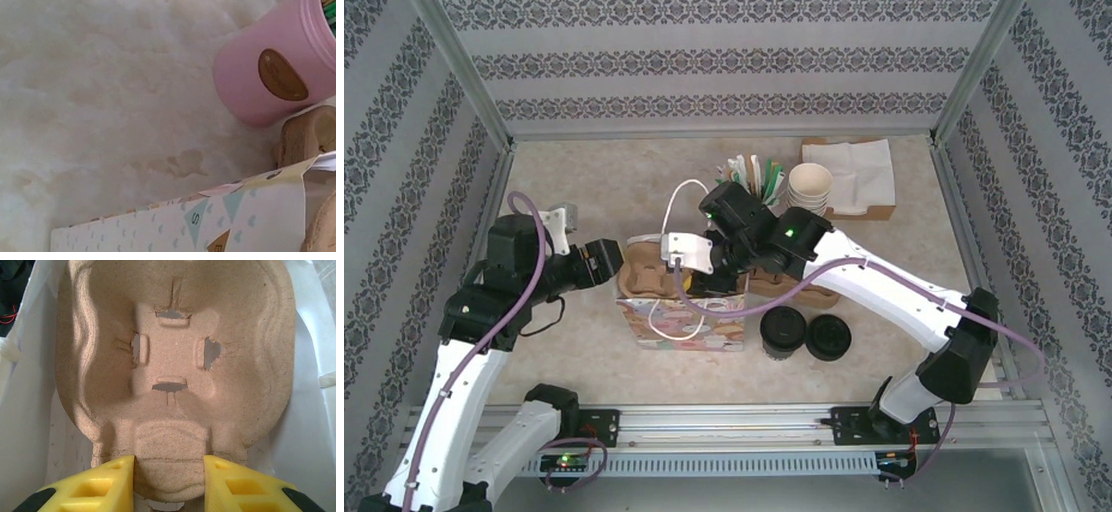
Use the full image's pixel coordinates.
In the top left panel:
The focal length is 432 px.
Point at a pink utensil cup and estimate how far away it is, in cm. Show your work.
Location: (281, 66)
Edge pixels: (261, 19), (310, 105)
Size in the image = √((310 - 261)² + (105 - 19)²) = 99 px
Physical size ≈ 9.2 cm
Distance = focal length × physical size / size in the image = 432 × 9.2 / 99 = 40.1 cm
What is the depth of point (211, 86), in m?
0.456
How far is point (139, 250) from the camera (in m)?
0.198
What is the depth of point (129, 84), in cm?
40.5
